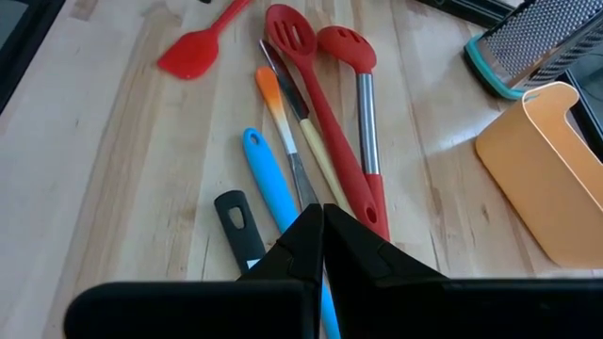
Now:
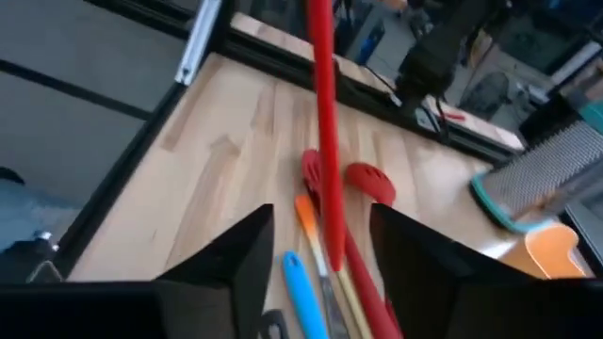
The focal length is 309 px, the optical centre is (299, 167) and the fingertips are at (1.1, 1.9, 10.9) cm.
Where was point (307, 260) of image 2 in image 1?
[273, 139]
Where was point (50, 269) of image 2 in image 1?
out of view
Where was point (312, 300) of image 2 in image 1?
[279, 178]
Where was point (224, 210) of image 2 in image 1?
[167, 88]
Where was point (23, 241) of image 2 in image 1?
out of view
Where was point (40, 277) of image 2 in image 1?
out of view
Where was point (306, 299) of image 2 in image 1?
[271, 178]
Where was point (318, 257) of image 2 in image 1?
[286, 135]
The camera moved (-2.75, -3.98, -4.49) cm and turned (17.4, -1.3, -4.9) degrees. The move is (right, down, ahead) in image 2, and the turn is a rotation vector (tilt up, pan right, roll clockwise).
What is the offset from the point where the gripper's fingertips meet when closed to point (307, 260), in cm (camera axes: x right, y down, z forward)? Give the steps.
In image 1: (273, 139)
Lens distortion: small
Corrected for the turn = (273, 139) rotated by (-17.4, 1.3, 4.9) degrees = (278, 232)
Disparity in x = 278 − 307 = -29 px
Pixels from centre = 278 − 299 = -21 px
Depth = (focal length × move right − pixels from centre × move ahead) ÷ disparity = (309 × (-2.75) − (-21) × (-4.49)) ÷ (-29) = (-849.75 − 94.29) ÷ (-29) = -944.04 ÷ (-29) = 32.6 cm
Right of the camera = (x − centre x) × depth ÷ focal length = (307 − 299) × 32.6 ÷ 309 = 0.8 cm
Down from the camera = (y − centre y) × depth ÷ focal length = (260 − 167) × 32.6 ÷ 309 = 9.8 cm
From the fingertips = (right, down, depth) − fingertips = (0.8, 9.8, 32.6) − (1.1, 1.9, 10.9) = (-0.3, 7.9, 21.7) cm
If I closed now, would that point be between the fingertips? no
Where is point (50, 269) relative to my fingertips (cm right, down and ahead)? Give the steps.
In image 1: out of view, so can't triangulate
Depth ≈ 20.1 cm
Right of the camera ≈ -16.4 cm
Down from the camera ≈ 6.8 cm
From the fingertips = (right, down, depth) − fingertips = (-16.4, 6.8, 20.1) − (1.1, 1.9, 10.9) = (-17.5, 4.9, 9.2) cm
If I closed now, would that point be between the fingertips? no
